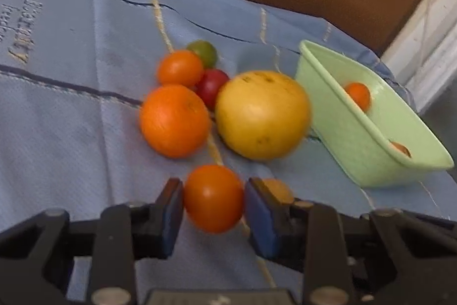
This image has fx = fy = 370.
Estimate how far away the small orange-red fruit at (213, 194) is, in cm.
14.8
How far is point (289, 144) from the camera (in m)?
0.225
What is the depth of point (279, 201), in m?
0.121
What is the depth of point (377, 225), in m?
0.088
